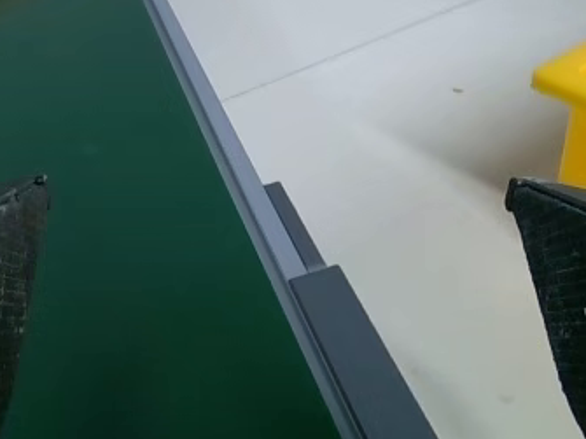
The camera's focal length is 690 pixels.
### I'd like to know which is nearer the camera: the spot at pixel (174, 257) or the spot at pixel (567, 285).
The spot at pixel (567, 285).

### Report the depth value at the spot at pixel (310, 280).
Roughly 6.3 in.

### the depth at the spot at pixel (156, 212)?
Roughly 6.7 in.

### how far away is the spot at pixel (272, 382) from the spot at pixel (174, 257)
Roughly 1.6 in.

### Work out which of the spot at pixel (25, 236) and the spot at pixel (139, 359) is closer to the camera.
The spot at pixel (25, 236).

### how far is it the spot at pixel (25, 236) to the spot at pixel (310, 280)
Roughly 3.1 in.

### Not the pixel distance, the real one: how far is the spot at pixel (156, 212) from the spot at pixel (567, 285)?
Roughly 4.1 in.

